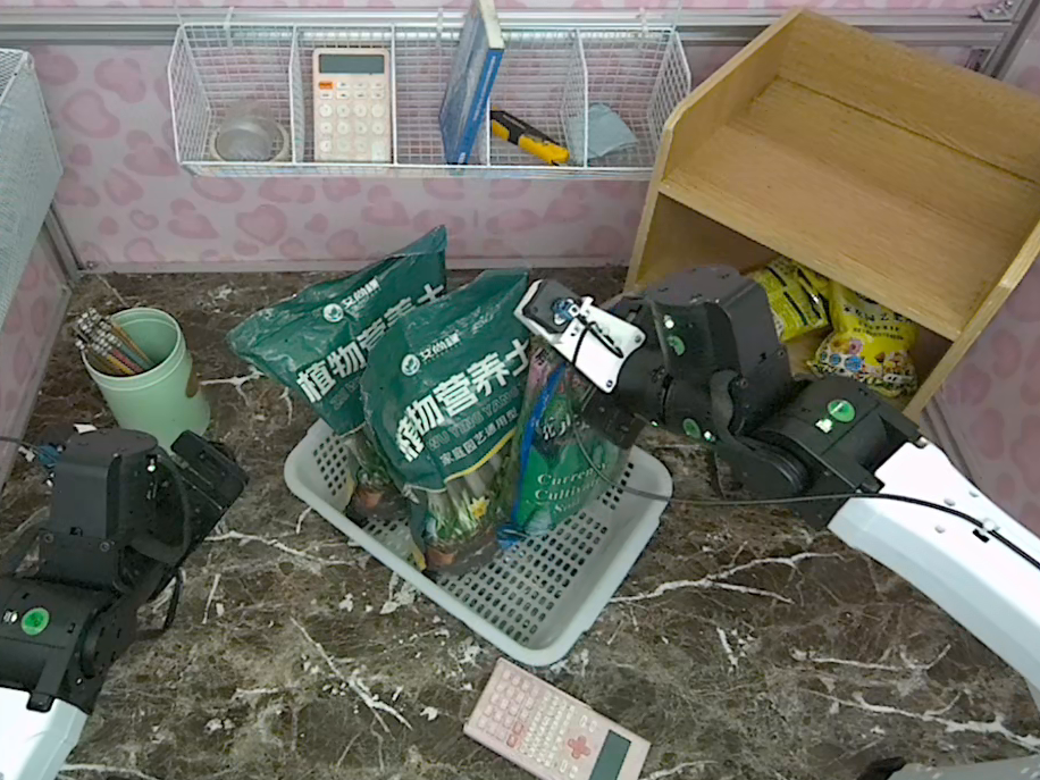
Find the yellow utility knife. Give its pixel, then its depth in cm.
(530, 139), 98.6 cm
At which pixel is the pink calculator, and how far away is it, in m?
(565, 741), 0.809 m
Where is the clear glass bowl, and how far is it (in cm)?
(233, 141), 98.4 cm
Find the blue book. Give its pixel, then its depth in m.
(472, 77), 0.881 m
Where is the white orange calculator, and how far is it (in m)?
(351, 85), 0.955 m
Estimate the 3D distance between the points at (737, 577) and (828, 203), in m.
0.410
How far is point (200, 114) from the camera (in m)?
1.032
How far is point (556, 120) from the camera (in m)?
1.039
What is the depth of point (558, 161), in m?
0.974
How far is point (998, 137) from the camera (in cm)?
84.7
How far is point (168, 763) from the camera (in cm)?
81.4
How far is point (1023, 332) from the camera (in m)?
1.003
